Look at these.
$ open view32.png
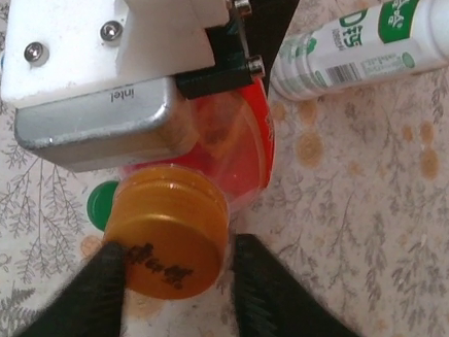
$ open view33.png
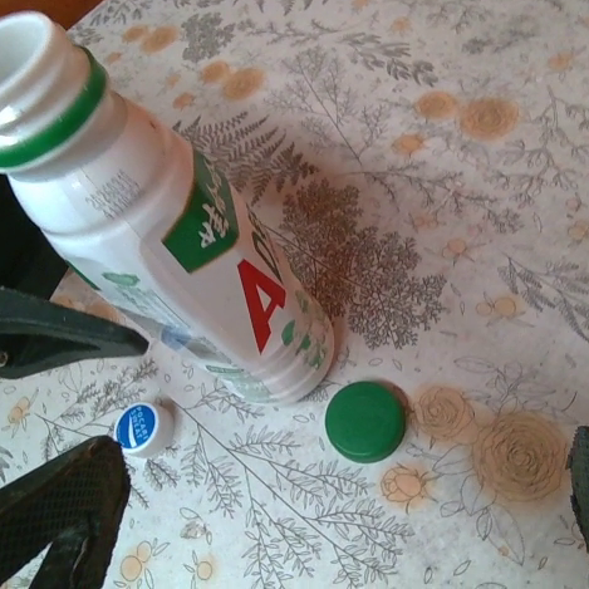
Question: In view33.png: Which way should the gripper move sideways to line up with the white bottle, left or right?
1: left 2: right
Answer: 1

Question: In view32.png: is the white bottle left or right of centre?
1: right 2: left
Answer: 1

